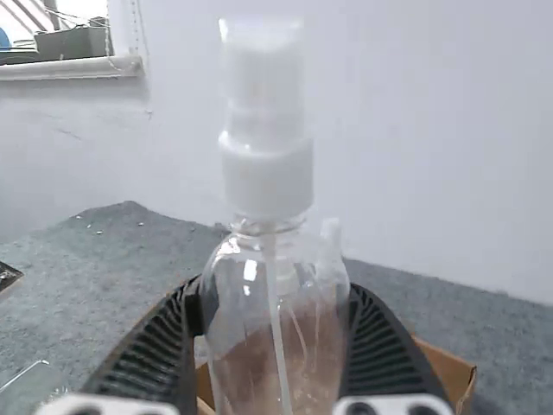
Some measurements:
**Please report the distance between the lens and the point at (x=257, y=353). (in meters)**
Relative to the camera, the point at (x=257, y=353) sits at a depth of 0.111 meters.

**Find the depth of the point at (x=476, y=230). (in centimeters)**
Measured from the camera, the point at (x=476, y=230) is 46.1 centimeters away.

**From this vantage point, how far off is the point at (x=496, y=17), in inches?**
In camera coordinates, the point at (x=496, y=17) has a depth of 15.2 inches.

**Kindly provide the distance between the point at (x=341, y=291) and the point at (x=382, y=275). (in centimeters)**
distance from the point at (x=341, y=291) to the point at (x=382, y=275) is roughly 40.9 centimeters

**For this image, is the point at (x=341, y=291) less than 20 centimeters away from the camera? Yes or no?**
yes

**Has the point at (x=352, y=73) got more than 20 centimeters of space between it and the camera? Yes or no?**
yes

